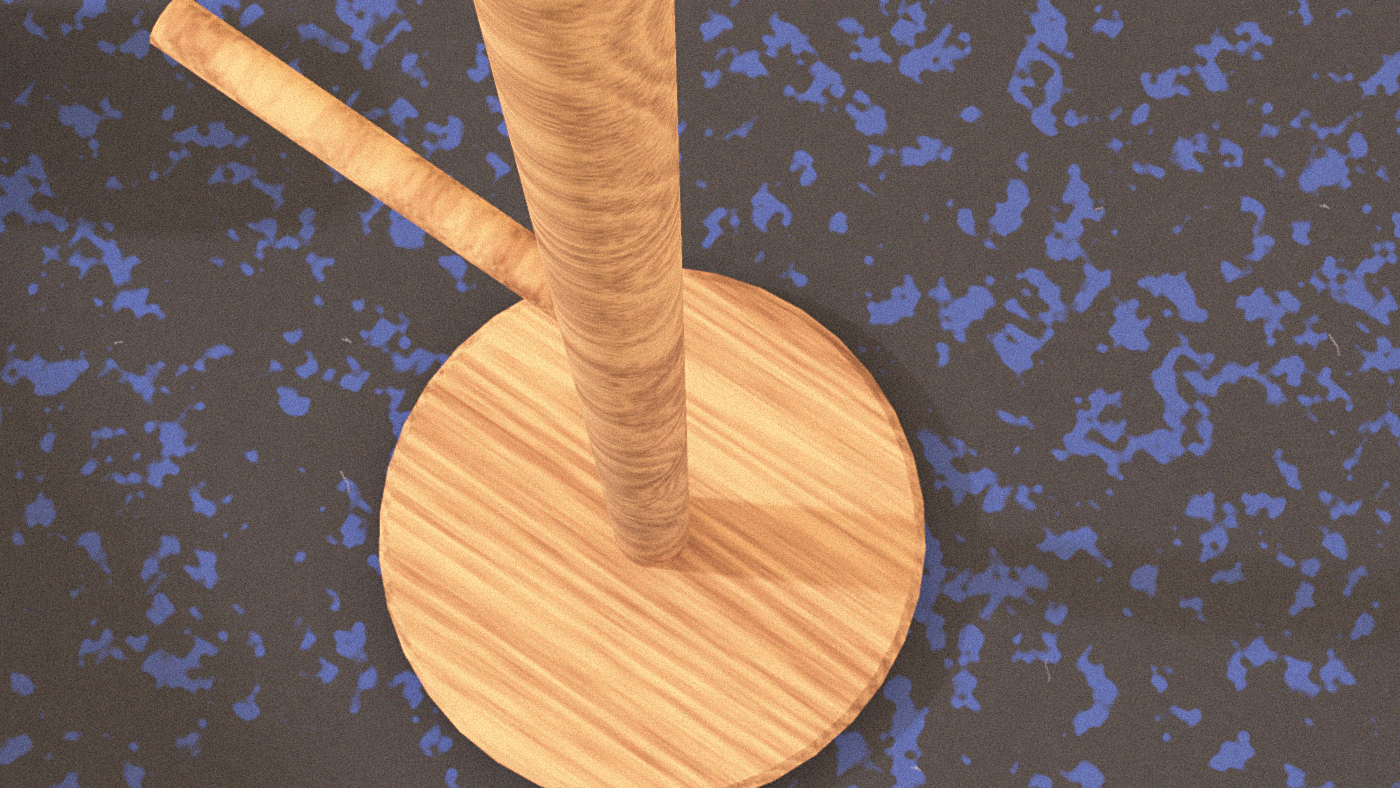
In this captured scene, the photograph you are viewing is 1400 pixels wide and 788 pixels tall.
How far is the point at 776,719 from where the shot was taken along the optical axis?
619 mm

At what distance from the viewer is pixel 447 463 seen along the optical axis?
2.075 ft

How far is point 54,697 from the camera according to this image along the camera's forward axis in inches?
24.97

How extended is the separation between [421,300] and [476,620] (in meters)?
0.093

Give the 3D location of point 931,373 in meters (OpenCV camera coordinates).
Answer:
(0.064, -0.006, 0.651)

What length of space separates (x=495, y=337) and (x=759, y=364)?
7.2 centimetres

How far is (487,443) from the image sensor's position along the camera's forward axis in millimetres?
633

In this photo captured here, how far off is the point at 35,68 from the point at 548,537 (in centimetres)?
20.1

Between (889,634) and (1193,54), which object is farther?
(1193,54)

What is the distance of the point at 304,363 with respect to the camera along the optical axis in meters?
0.652

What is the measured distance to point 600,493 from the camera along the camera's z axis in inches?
24.84

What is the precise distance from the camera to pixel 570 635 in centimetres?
62.3

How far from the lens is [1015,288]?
0.656m

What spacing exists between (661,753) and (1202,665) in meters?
0.148

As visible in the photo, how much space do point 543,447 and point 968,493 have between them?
0.383 feet

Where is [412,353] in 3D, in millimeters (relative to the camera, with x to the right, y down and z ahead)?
(-80, -11, 653)

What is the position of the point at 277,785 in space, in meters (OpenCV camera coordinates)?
(-0.113, 0.104, 0.630)

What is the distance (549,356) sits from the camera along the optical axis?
638 mm

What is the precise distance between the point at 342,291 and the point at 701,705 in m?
0.153
